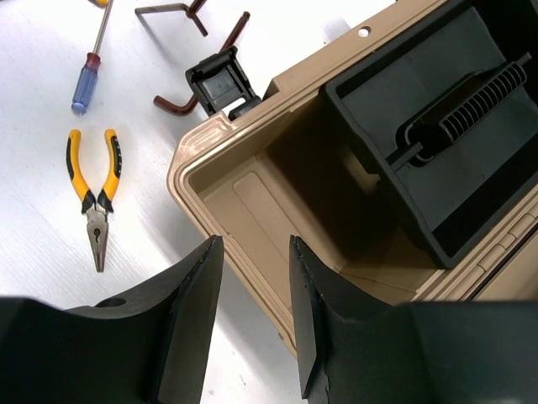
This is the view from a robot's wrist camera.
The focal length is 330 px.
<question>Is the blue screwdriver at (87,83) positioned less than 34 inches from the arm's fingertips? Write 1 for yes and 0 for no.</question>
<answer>1</answer>
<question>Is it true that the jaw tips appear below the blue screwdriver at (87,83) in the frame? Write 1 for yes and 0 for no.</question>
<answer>1</answer>
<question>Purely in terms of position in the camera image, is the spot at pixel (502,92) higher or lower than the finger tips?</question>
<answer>higher</answer>
